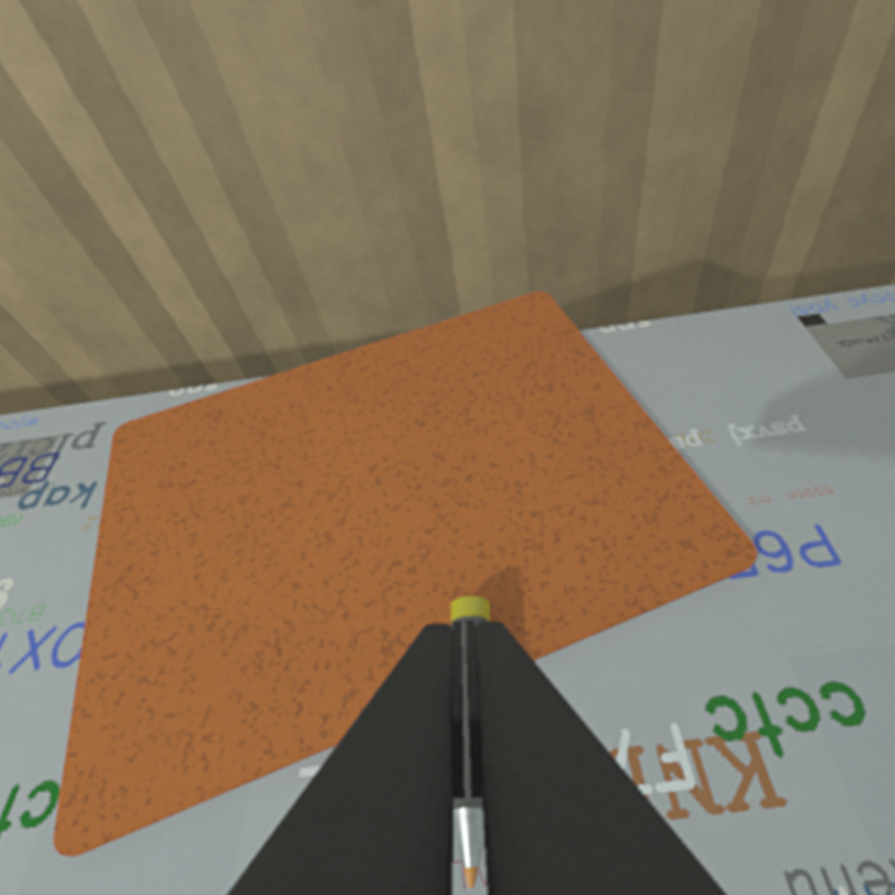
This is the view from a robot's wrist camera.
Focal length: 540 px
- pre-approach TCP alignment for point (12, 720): left 0.179 m, then down 0.083 m
